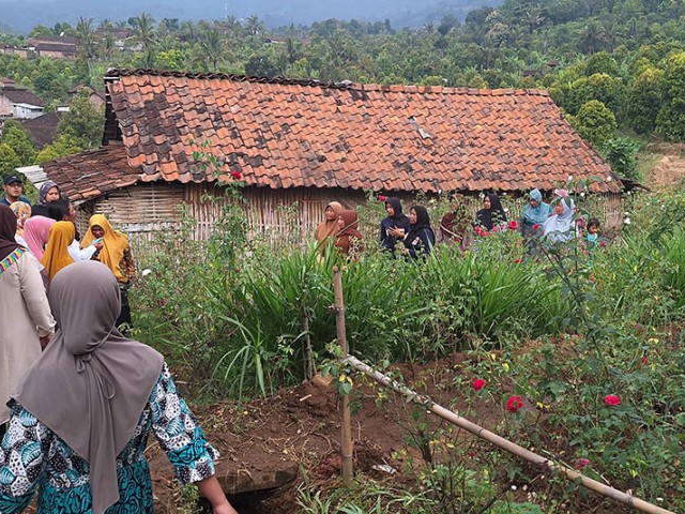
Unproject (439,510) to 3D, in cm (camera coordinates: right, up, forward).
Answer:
(42, -109, 323)

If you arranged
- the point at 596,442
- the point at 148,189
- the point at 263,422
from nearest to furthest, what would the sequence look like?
the point at 596,442 → the point at 263,422 → the point at 148,189

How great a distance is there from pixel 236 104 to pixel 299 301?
29.6ft

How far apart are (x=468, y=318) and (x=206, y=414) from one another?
182 cm

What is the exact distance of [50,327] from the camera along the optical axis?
428 cm

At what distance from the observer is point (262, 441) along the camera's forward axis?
14.1 ft

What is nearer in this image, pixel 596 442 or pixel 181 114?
pixel 596 442

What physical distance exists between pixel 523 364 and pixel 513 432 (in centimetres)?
49

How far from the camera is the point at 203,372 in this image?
495 cm

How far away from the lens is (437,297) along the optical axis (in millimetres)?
4658

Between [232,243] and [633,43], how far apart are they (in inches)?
2133

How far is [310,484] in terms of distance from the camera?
3863 millimetres

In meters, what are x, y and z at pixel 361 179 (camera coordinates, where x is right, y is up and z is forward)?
(0.31, 1.31, 12.36)

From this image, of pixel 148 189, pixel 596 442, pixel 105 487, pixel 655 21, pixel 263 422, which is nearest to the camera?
pixel 105 487

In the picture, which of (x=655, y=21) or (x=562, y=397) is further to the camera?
(x=655, y=21)

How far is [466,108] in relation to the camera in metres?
15.3

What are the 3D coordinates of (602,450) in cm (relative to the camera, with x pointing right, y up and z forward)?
(104, -78, 303)

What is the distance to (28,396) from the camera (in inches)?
83.7

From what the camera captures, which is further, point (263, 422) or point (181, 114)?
point (181, 114)

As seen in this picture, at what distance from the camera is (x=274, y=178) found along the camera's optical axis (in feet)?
38.3

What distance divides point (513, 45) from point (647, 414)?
6931 centimetres

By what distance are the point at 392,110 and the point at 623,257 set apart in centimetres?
896

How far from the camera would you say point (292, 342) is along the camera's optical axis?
15.3 ft
